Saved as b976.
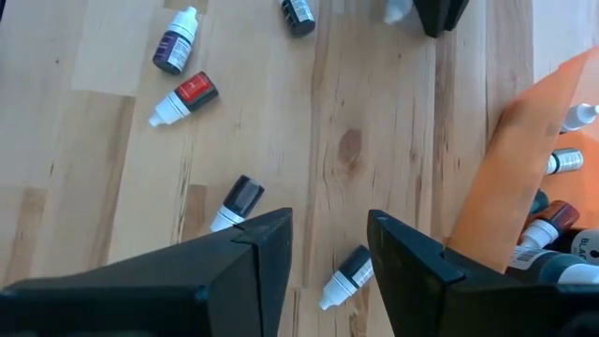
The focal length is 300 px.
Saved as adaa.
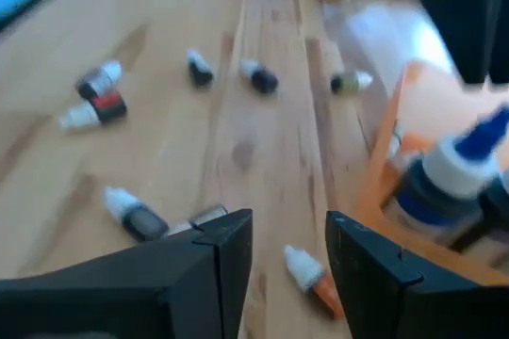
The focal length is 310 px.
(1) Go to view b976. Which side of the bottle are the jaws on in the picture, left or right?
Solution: right
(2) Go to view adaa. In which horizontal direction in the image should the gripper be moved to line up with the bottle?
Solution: right
